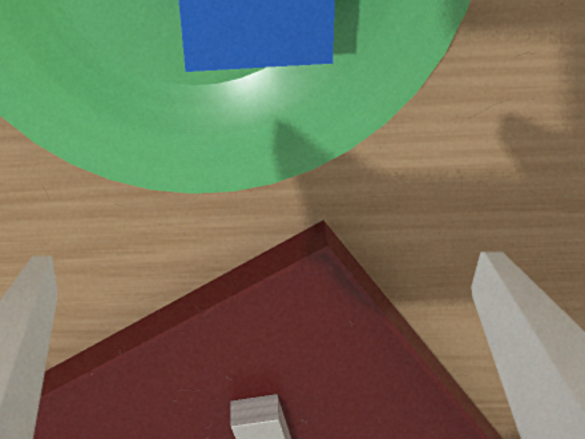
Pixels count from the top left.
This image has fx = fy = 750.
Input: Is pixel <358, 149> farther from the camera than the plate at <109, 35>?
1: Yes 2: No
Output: 1
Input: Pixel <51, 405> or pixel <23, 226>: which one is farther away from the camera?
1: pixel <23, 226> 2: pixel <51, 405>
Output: 2
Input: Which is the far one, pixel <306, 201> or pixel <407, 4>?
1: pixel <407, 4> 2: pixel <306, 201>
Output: 2
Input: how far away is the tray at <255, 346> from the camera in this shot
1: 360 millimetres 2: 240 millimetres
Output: 1
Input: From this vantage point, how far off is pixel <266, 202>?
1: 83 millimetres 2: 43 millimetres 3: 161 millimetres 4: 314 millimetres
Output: 4
